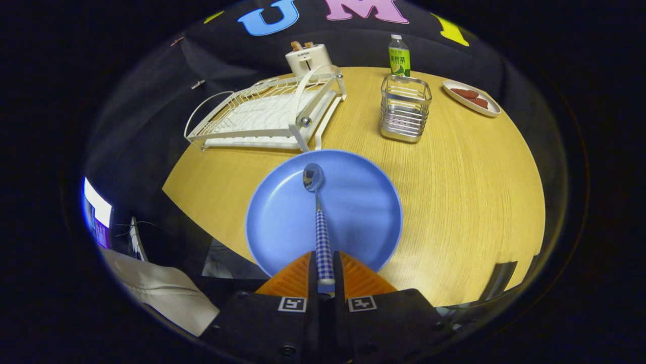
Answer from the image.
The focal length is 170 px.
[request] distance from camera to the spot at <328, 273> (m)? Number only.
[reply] 0.104
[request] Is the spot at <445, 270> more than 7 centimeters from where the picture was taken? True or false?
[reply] true
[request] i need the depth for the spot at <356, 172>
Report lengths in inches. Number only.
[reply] 7.9
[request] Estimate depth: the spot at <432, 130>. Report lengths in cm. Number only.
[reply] 23.6
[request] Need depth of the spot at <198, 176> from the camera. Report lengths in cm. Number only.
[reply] 33.8
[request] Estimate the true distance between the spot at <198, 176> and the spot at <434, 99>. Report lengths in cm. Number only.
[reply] 64.7
